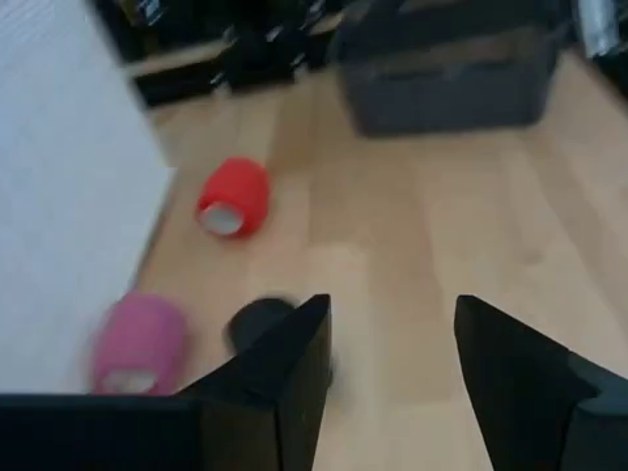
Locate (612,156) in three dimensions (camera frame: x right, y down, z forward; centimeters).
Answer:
(25.0, -6.7, 33.2)

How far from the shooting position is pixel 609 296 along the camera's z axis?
251 millimetres

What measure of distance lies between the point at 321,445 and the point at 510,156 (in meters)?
0.285

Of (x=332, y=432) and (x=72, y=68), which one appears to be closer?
(x=332, y=432)

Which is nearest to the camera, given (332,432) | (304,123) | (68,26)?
(332,432)

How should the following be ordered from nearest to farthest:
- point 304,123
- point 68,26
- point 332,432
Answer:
1. point 332,432
2. point 68,26
3. point 304,123

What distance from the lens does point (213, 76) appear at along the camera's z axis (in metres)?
0.595

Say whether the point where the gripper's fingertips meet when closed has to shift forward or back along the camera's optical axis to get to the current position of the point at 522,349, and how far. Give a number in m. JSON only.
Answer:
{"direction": "back", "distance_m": 0.037}

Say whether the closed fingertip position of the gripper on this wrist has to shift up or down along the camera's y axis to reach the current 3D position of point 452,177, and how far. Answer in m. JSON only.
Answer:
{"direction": "up", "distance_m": 0.072}

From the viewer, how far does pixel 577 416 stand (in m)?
0.054

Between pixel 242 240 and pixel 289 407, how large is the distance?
0.327m

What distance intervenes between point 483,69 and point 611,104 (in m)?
0.143

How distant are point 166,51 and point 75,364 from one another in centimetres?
42.4

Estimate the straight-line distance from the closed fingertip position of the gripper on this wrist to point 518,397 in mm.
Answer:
42

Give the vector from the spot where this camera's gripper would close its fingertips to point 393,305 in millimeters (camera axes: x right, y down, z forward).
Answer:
(36, 29, 185)

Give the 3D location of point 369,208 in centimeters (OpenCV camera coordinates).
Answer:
(4.9, -2.3, 36.8)

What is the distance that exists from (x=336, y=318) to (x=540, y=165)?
0.720ft

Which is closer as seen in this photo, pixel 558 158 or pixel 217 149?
pixel 558 158

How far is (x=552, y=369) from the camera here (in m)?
0.064

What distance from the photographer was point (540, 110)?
0.373 m

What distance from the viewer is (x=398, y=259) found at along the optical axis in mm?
320

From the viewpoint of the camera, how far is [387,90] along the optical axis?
1.270 feet

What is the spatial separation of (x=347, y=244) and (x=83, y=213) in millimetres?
208

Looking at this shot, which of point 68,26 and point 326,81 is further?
point 326,81

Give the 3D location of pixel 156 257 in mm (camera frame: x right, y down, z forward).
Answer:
(-145, 20, 407)

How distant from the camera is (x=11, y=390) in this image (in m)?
0.262

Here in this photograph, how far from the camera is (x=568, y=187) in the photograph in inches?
12.64
